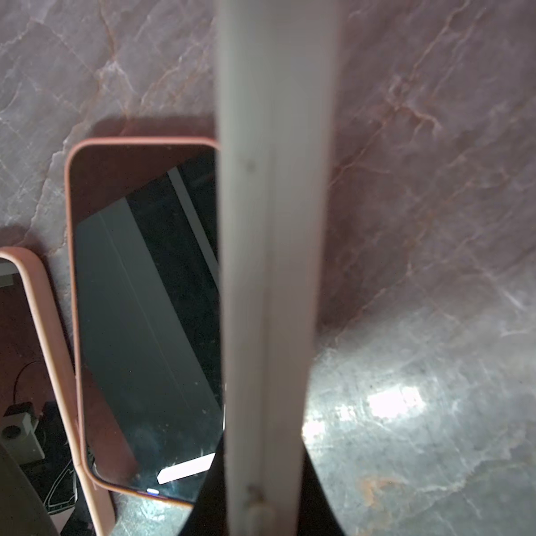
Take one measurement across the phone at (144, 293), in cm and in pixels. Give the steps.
Physical size ~ 15.7 cm
Endpoints: (140, 138), (151, 497)
Apparent size = sqrt((151 - 140)**2 + (497 - 138)**2) = 359 px
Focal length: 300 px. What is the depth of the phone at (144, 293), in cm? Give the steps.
Distance from the camera = focal length * physical size / apparent size = 300 * 15.7 / 359 = 13.1 cm
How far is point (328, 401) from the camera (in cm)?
12.8
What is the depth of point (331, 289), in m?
0.12
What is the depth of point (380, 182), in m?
0.11
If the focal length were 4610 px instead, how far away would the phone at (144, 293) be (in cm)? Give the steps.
Distance from the camera = focal length * physical size / apparent size = 4610 * 15.7 / 359 = 201.6 cm
